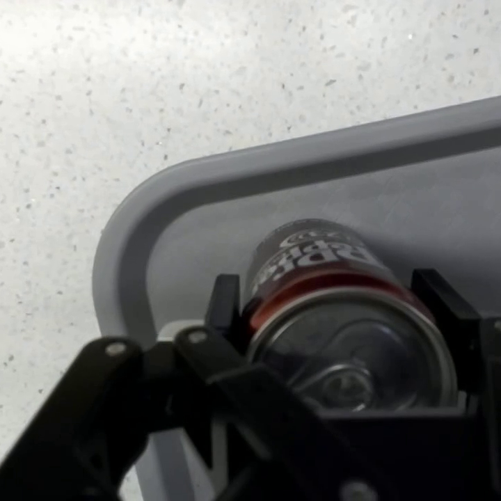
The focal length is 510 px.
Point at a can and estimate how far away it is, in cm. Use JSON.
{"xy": [346, 338], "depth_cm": 13.2}
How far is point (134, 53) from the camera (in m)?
0.22
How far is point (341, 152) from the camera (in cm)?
21.4
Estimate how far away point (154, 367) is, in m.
0.12
